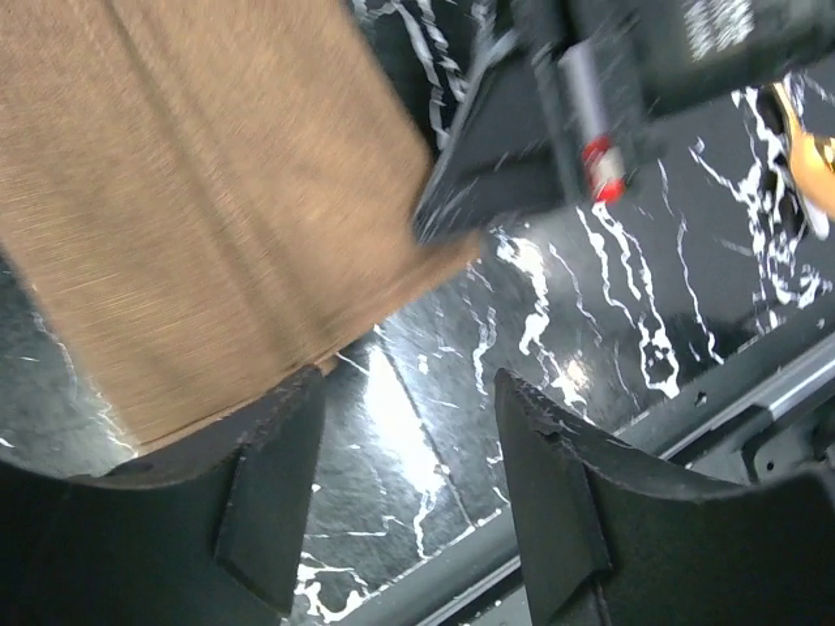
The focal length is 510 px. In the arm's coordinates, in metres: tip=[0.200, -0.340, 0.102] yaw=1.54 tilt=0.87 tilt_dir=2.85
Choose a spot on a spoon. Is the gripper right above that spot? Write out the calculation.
Spoon: at (810, 150)
Where the gripper would land: (357, 352)
Offset right in the picture ≈ 0.264 m
Offset up in the picture ≈ 0.115 m
Picture right, in the arm's axes = (cos(yaw), sin(yaw)) = (cos(1.54), sin(1.54)) = (0.031, 1.000)
Picture up, in the arm's axes = (-sin(yaw), cos(yaw)) = (-1.000, 0.031)
Move = offset right · picture right + offset up · picture up = 0.264 · (0.031, 1.000) + 0.115 · (-1.000, 0.031) = (-0.107, 0.268) m
Target = tip + move = (0.200, -0.340) + (-0.107, 0.268) = (0.093, -0.072) m
Length of the move = √((-0.107)² + 0.268²) = 0.289 m
Lined up (within 0.02 m)? 0.289 ≥ 0.02, so no
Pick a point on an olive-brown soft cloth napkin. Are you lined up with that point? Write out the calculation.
Olive-brown soft cloth napkin: at (215, 159)
Where the gripper would land: (357, 352)
Offset right in the picture ≈ -0.061 m
Offset up in the picture ≈ 0.081 m
Picture right, in the arm's axes = (cos(yaw), sin(yaw)) = (cos(1.54), sin(1.54)) = (0.031, 1.000)
Picture up, in the arm's axes = (-sin(yaw), cos(yaw)) = (-1.000, 0.031)
Move = offset right · picture right + offset up · picture up = -0.061 · (0.031, 1.000) + 0.081 · (-1.000, 0.031) = (-0.083, -0.058) m
Target = tip + move = (0.200, -0.340) + (-0.083, -0.058) = (0.117, -0.398) m
Length of the move = √((-0.083)² + (-0.058)²) = 0.101 m
Lined up (within 0.02 m)? 0.101 ≥ 0.02, so no
